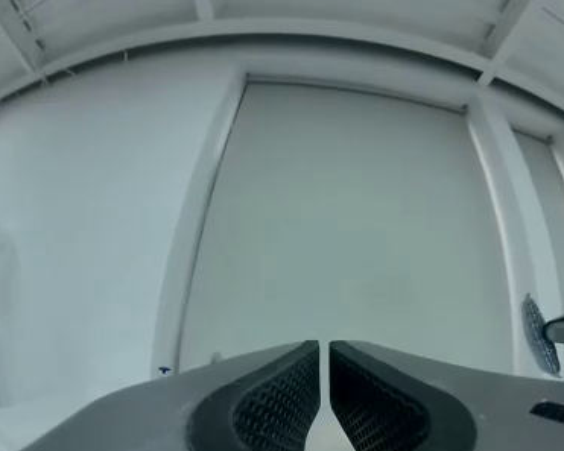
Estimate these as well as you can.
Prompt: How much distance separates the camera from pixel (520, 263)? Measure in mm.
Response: Approx. 793 mm.

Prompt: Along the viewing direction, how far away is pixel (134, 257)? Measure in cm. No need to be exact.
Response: Approx. 82 cm.

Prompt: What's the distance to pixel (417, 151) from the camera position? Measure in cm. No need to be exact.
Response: Approx. 113 cm.

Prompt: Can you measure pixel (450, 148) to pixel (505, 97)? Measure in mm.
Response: Approx. 775 mm.

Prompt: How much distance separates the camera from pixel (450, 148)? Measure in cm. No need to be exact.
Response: Approx. 114 cm.

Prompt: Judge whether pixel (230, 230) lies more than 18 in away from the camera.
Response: Yes.

